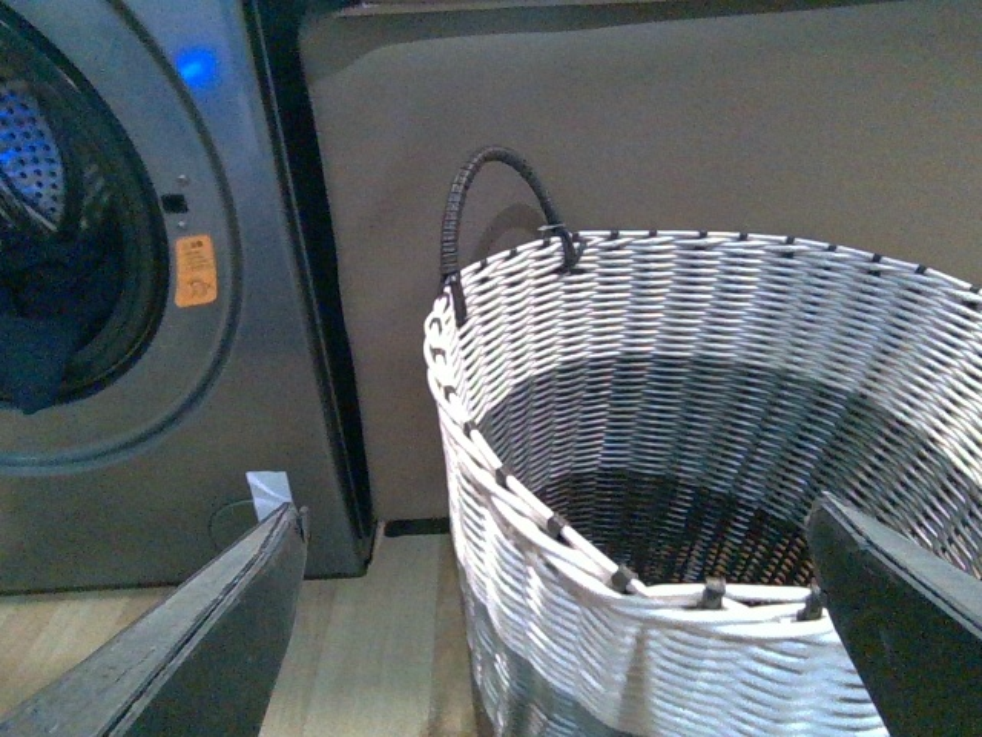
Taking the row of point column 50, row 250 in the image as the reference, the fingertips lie below it.
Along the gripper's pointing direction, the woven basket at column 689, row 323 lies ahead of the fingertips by 0.33 m.
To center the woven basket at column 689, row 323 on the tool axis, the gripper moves 0.14 m to the right and 0.12 m down.
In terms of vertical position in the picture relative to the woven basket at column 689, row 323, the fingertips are further down.
